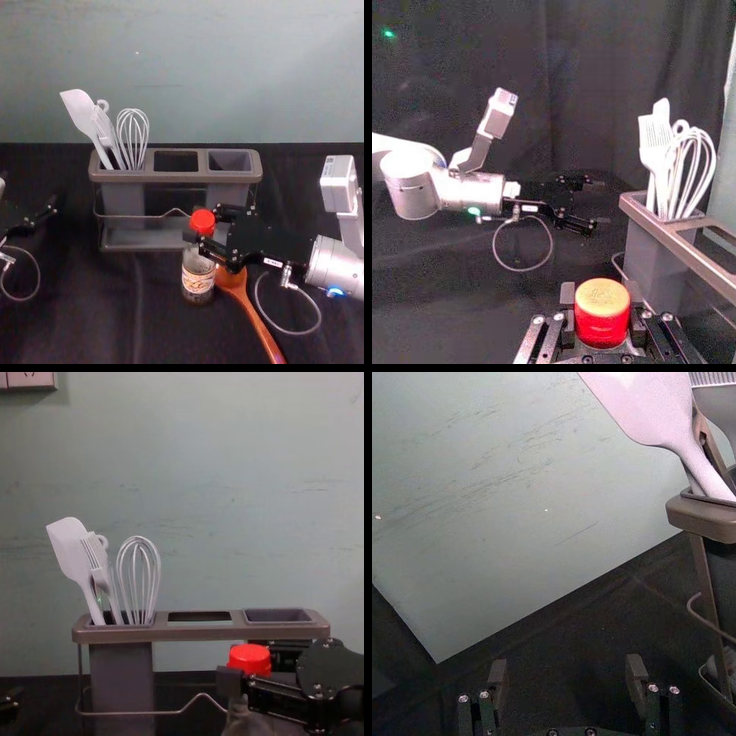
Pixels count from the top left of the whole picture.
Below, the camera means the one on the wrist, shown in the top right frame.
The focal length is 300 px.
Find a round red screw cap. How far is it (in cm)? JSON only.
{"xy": [602, 312], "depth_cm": 12.1}
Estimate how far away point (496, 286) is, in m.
0.40
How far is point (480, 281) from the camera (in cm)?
41.0
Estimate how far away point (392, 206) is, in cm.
60.3
